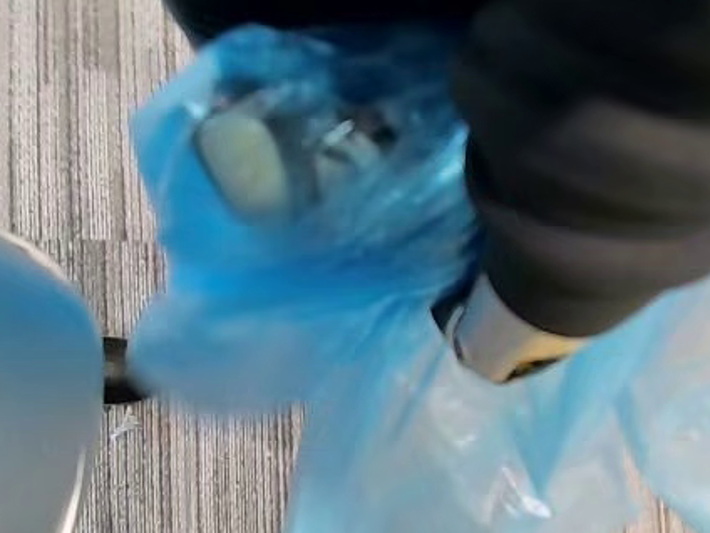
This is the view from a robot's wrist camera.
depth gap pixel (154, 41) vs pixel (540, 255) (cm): 55.3
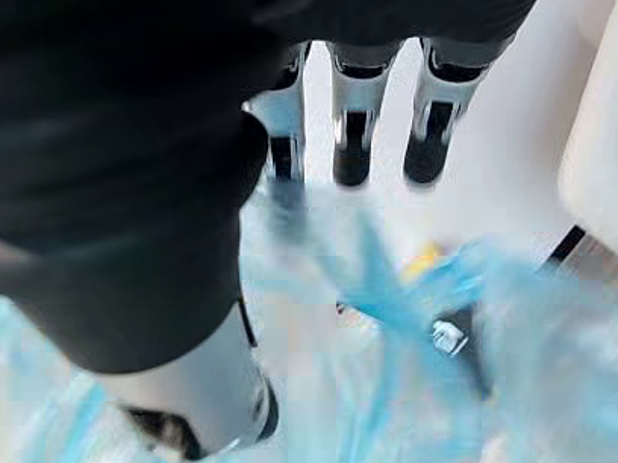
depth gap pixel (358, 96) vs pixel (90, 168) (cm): 9.0
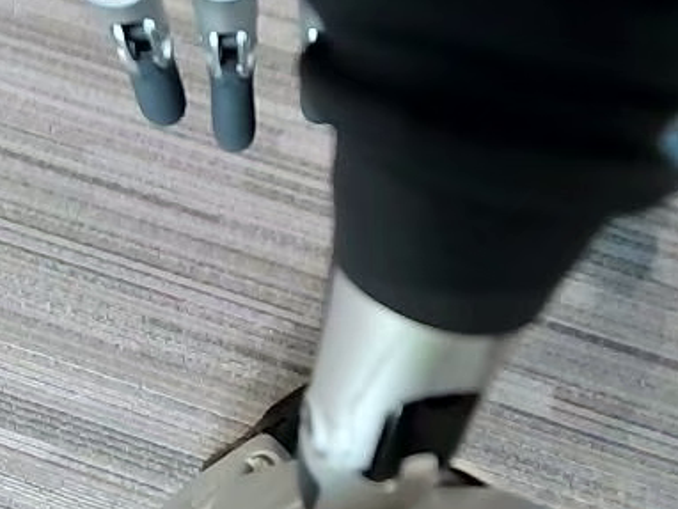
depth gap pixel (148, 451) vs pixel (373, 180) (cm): 47.5
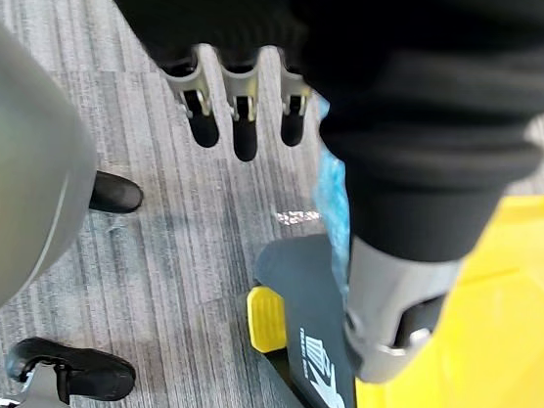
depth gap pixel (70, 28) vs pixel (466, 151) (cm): 48.4
